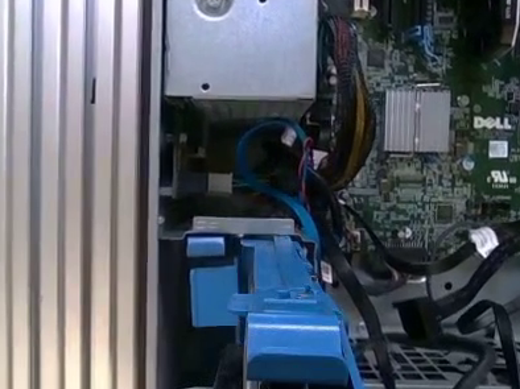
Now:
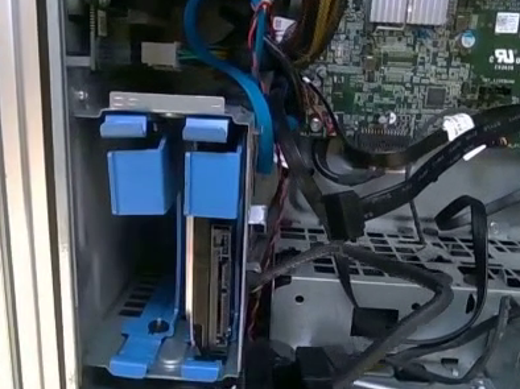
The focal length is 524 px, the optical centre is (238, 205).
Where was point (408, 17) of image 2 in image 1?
[416, 146]
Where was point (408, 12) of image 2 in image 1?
[416, 142]
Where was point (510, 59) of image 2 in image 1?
[504, 179]
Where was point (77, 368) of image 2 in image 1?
out of view
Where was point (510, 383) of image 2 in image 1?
out of view
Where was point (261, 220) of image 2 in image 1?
hidden
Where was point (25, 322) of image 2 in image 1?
out of view
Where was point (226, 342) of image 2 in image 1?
out of view
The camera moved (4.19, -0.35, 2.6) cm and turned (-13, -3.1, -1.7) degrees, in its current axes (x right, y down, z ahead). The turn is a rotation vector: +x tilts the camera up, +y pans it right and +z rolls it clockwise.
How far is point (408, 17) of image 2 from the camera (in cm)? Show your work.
Same point in image 1: (416, 146)
Lens distortion: small
Without the rotation = (416, 146) rotated by (13, 3.1, 1.7) degrees = (462, 24)
Shift in x = 462 - 408 = 54 px
Pixels from centre = 462 - 238 = 224 px
Depth = (focal length × move right - pixels from centre × move ahead) / shift = (524 × 4.19 - 224 × 2.6) / 54 = (2195.56 - 582.4) / 54 = 1613.16 / 54 = 29.9 cm
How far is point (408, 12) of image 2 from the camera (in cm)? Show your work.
Same point in image 1: (416, 142)
Lens distortion: small
Without the rotation = (416, 142) rotated by (13, 3.1, 1.7) degrees = (463, 19)
Shift in x = 463 - 408 = 55 px
Pixels from centre = 463 - 238 = 225 px
Depth = (focal length × move right - pixels from centre × move ahead) / shift = (524 × 4.19 - 225 × 2.6) / 55 = (2195.56 - 585) / 55 = 1610.56 / 55 = 29.3 cm
